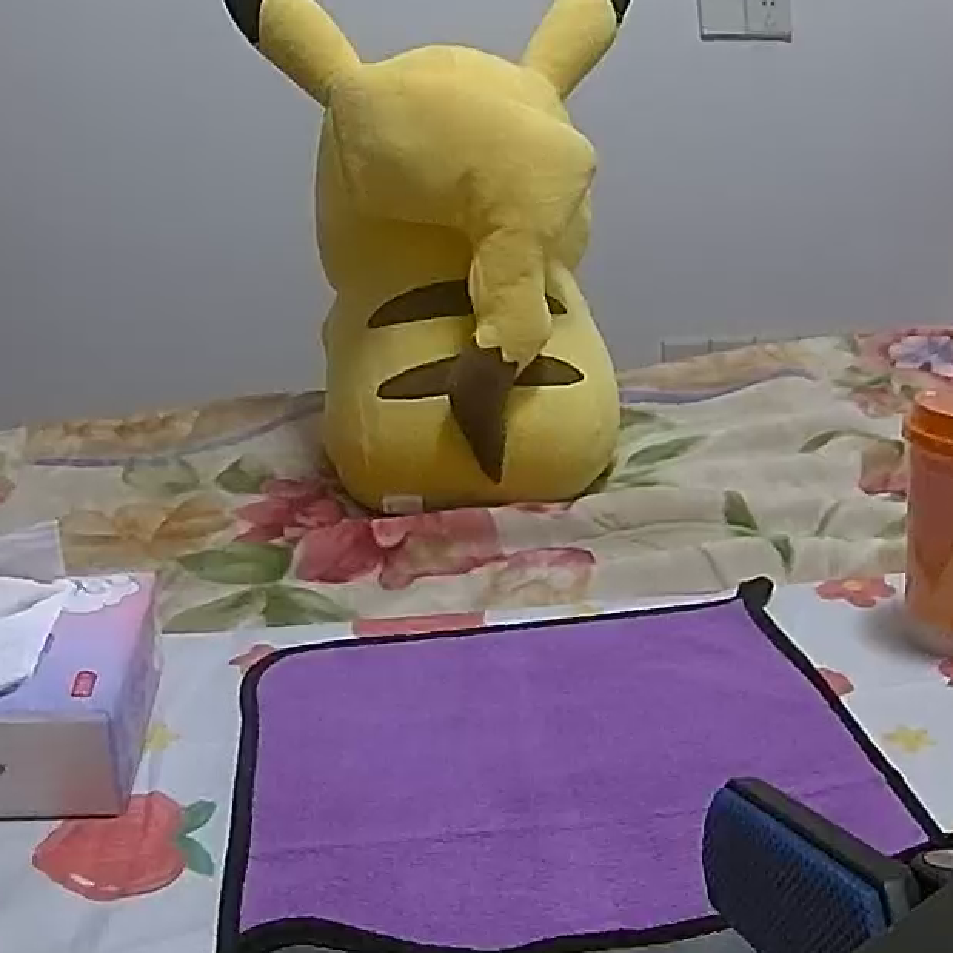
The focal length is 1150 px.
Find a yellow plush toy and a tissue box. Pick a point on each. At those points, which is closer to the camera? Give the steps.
Yellow plush toy: pixel (465, 357), depth ≈ 80.3 cm
Tissue box: pixel (54, 747), depth ≈ 47.9 cm
Compare the depths: 47.9 < 80.3
Closer: tissue box
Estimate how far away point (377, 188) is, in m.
0.80
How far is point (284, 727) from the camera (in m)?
0.55
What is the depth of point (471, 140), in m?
0.77
